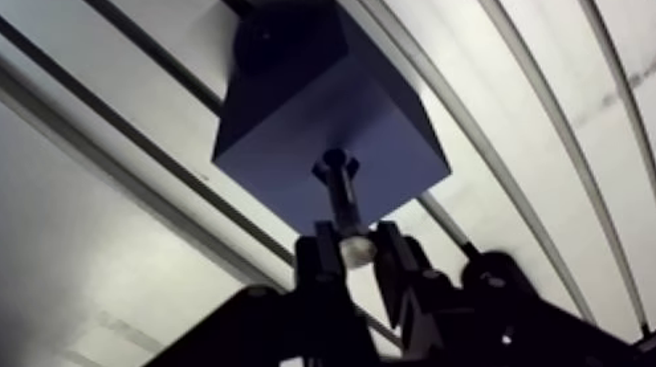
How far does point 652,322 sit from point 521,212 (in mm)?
265

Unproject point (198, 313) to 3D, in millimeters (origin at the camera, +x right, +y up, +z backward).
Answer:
(-96, -98, -366)

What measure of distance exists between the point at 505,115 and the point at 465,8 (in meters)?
0.072

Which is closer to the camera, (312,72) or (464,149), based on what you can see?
(312,72)

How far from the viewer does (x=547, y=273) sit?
37.7cm

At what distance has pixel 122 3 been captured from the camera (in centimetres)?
22.9

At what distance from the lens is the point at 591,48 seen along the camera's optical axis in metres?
0.261

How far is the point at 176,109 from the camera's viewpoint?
271 mm

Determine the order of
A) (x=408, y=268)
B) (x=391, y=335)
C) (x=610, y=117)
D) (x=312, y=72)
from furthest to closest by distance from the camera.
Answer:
1. (x=391, y=335)
2. (x=610, y=117)
3. (x=312, y=72)
4. (x=408, y=268)

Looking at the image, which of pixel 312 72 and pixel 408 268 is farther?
pixel 312 72

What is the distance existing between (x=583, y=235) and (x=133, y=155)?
0.325 meters

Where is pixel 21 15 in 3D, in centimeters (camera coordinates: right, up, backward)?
(-16.0, 9.2, -22.4)

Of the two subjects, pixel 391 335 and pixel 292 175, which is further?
pixel 391 335

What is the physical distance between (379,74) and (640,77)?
0.193 m

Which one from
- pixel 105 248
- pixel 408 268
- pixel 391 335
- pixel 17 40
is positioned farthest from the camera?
pixel 391 335

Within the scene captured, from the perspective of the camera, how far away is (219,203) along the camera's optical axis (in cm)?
31.9

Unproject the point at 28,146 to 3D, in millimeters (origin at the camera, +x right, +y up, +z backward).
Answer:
(-174, 23, -261)

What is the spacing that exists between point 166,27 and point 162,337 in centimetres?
25.5

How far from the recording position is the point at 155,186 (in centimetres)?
30.5

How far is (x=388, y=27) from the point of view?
0.836 ft

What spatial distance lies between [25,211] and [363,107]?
0.237 meters

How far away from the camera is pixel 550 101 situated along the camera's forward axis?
290 mm

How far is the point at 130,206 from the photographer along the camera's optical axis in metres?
0.297
